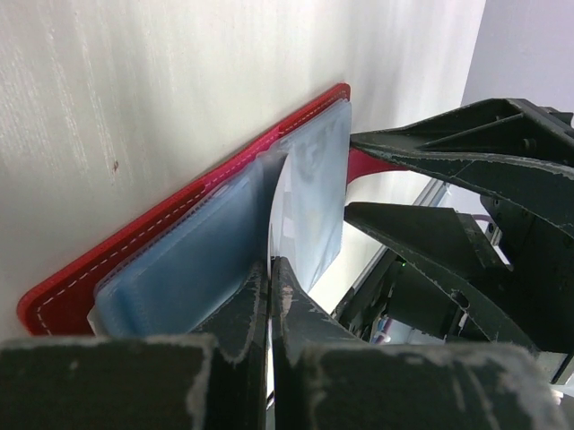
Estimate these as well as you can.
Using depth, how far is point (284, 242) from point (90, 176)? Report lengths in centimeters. 8.8 cm
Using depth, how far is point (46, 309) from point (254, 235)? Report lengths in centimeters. 7.4 cm
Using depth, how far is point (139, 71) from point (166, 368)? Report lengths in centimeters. 7.9 cm
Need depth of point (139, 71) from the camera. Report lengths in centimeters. 9.0 cm
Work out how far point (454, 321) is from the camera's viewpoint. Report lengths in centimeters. 33.2 cm
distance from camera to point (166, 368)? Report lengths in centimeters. 3.2 cm
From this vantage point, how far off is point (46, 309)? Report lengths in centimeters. 8.5 cm
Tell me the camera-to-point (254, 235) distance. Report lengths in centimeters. 14.4 cm
